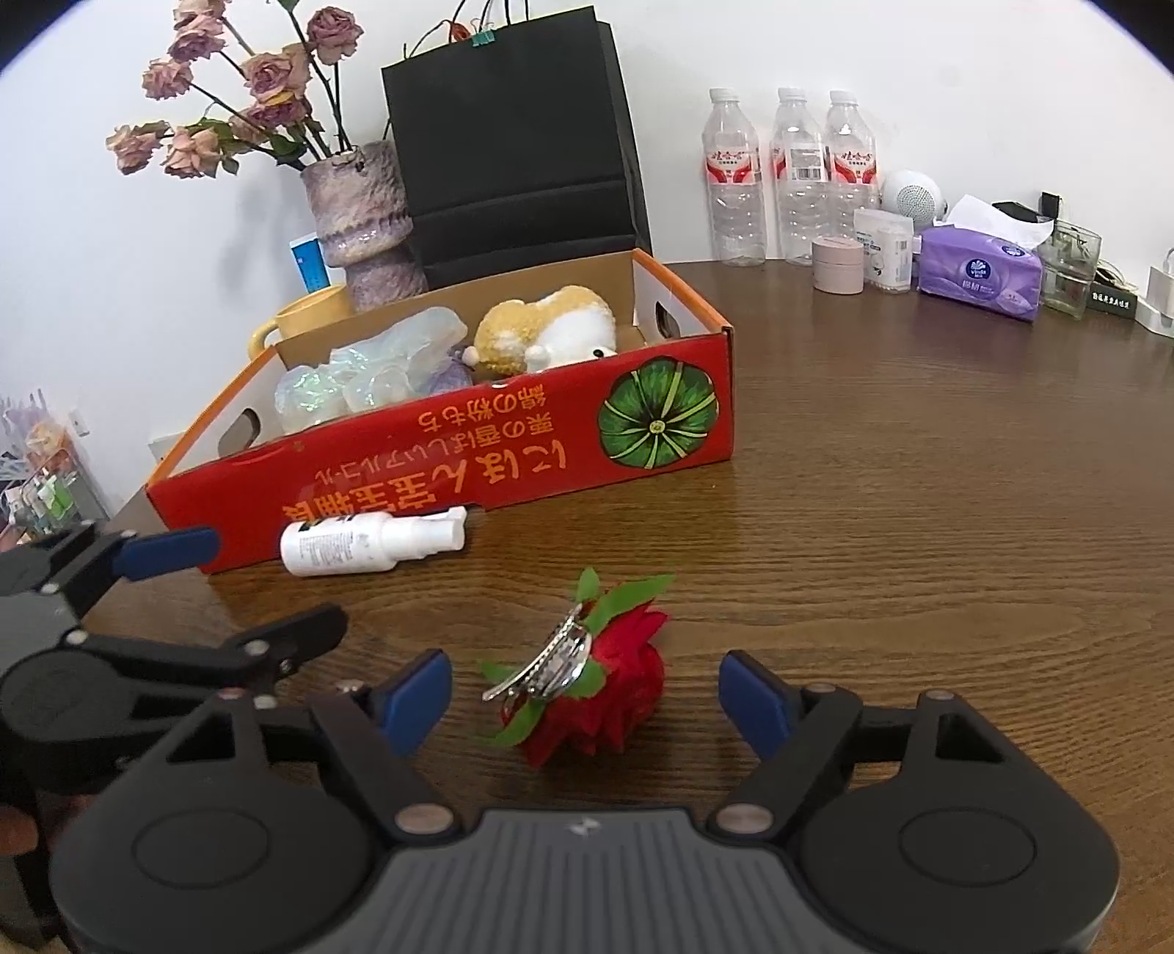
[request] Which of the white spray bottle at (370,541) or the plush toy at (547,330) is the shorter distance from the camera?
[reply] It's the white spray bottle.
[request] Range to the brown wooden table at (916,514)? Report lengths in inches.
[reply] 8.9 in, roughly.
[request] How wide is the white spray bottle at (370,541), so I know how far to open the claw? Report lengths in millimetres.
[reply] Best guess: 29 mm.
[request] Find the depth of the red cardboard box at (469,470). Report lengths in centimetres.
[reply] About 26.3 cm from the camera.
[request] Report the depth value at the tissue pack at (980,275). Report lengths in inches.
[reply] The tissue pack at (980,275) sits about 15.7 in away.
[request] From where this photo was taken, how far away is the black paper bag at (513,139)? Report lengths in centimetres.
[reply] 46.0 cm, roughly.
